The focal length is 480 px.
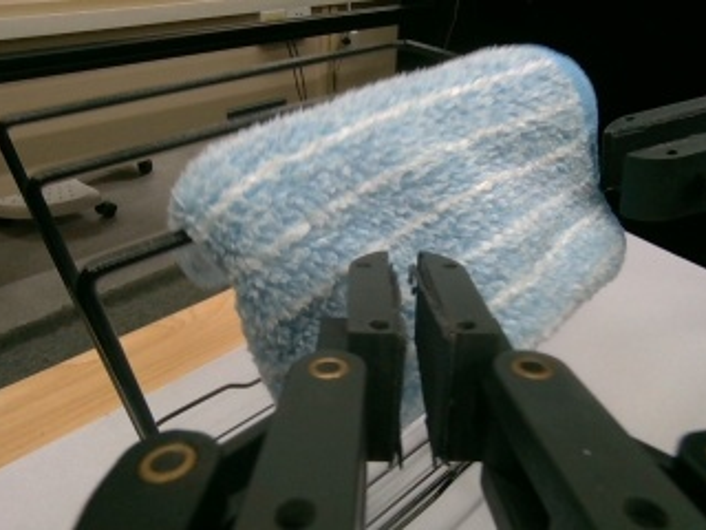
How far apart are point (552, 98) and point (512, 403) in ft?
0.460

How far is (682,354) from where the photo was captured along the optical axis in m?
0.443

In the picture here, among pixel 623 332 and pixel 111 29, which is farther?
pixel 111 29

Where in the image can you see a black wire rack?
(43, 215)

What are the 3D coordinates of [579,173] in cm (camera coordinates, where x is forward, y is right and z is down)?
(17.5, 8.3, -3.4)

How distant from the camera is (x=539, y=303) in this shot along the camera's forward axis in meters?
0.162

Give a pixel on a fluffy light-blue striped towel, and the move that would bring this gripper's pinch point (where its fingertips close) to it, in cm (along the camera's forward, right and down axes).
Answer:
[404,177], offset (3.3, 0.6, -3.4)

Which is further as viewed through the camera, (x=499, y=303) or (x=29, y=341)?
(x=29, y=341)

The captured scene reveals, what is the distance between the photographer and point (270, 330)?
0.412 feet

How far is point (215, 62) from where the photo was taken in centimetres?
133.4

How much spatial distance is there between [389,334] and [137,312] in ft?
4.631

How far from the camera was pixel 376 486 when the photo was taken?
33.3 centimetres

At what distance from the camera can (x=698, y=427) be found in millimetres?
381

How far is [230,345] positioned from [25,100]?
3.348 ft

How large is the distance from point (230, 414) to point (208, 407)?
0.77 inches

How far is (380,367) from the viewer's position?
0.077 meters

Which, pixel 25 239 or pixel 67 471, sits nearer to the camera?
pixel 67 471

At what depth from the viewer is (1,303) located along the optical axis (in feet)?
4.354

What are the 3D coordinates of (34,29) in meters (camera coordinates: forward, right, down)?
(1.005, -0.674, -0.497)
